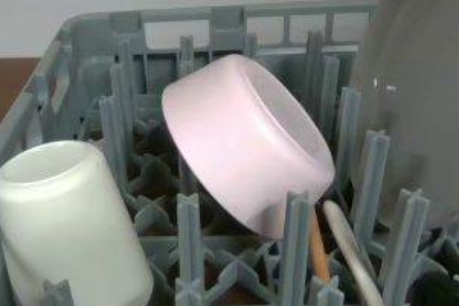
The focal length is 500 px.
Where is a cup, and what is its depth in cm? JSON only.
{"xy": [70, 241], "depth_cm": 22.5}
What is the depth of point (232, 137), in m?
0.258
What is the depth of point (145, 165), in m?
0.376
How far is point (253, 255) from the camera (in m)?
0.301
